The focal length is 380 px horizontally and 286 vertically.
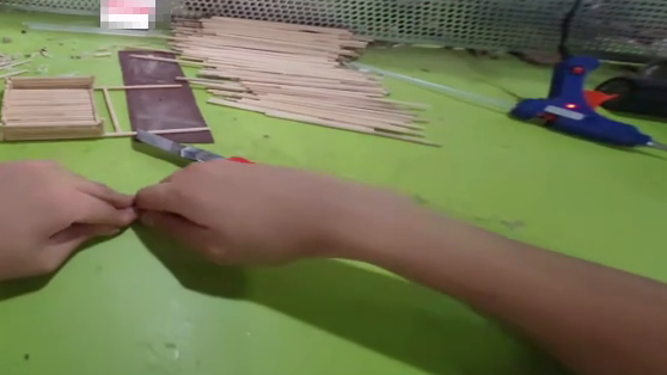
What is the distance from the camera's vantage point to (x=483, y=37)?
29.35 inches

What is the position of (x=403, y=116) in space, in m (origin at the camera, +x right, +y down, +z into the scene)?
(0.074, -0.103, 0.515)

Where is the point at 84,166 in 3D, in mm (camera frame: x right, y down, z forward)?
(-180, -10, 277)

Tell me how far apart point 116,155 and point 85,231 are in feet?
0.364

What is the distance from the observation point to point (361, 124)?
1.546ft

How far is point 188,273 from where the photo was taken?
25.8 cm

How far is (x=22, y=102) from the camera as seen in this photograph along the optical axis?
10.76 inches

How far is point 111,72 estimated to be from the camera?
1.236ft

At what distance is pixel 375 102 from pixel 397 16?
246 millimetres

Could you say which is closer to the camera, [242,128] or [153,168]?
[153,168]

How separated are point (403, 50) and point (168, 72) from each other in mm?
414

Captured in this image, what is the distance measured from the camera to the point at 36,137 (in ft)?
0.846

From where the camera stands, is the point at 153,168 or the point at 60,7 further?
the point at 60,7

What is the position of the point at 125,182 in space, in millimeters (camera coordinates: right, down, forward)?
(-145, 6, 286)

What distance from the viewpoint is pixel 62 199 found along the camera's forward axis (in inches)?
7.00

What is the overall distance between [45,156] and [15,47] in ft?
0.796

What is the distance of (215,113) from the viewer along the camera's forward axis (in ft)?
1.297

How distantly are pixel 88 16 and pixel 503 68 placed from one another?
24.68 inches

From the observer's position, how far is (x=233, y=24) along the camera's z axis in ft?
1.708

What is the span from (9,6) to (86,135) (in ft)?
1.280
